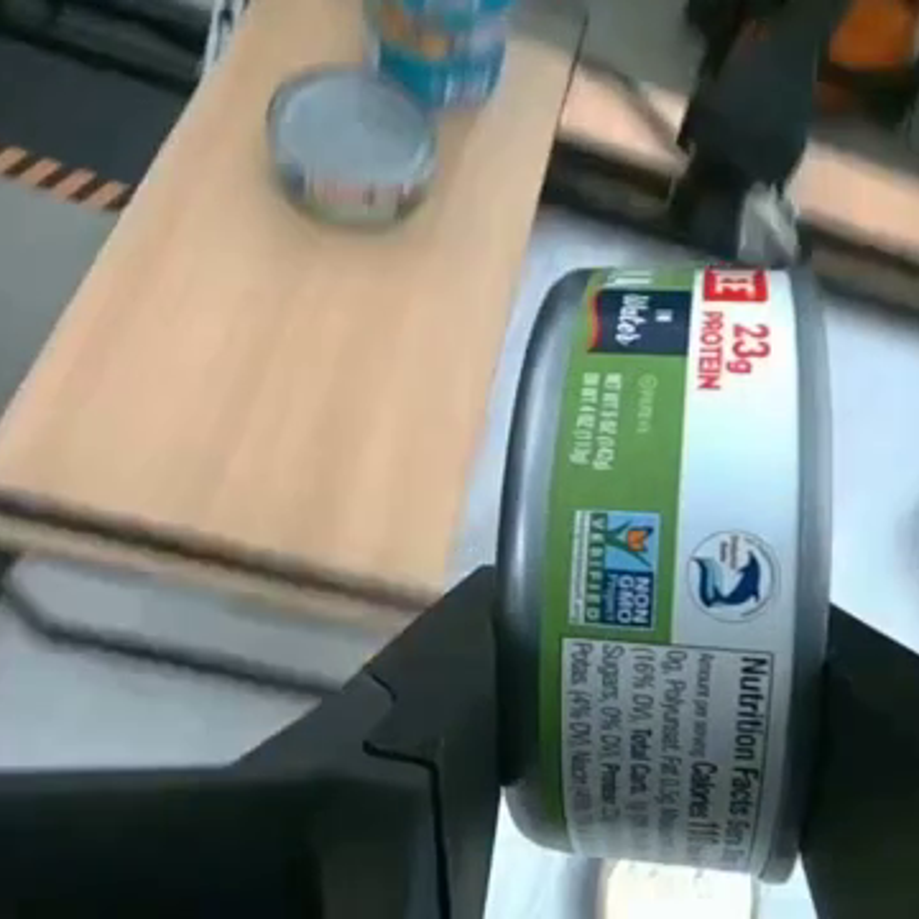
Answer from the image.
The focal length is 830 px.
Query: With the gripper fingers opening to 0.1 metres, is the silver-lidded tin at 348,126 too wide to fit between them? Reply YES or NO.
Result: NO
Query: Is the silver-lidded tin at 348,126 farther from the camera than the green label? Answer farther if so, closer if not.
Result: farther
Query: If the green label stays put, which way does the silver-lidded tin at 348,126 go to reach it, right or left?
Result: right
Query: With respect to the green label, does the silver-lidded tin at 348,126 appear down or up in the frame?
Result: up
